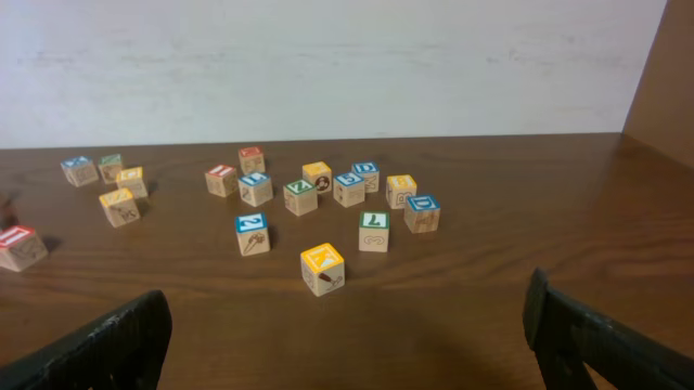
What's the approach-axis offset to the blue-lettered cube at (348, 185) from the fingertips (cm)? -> 31.7
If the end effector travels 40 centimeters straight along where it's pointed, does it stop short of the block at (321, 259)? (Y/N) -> N
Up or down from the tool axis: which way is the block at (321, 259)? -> down
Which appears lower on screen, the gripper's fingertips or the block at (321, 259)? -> the gripper's fingertips
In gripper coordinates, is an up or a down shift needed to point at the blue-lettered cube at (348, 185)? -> down
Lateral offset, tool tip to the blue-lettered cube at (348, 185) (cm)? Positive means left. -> -0.4
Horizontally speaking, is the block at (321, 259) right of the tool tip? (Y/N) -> N
